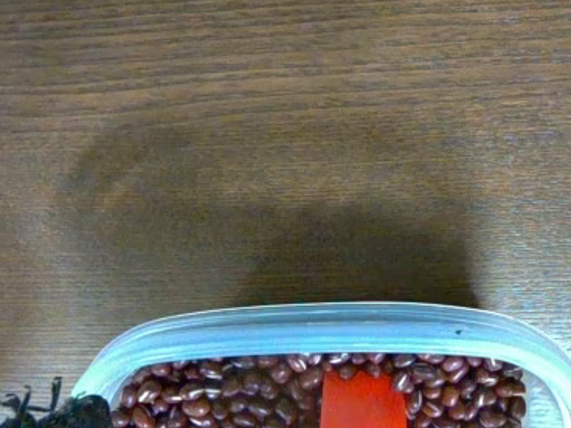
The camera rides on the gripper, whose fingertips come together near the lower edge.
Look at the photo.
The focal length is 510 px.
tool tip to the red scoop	71 millimeters.
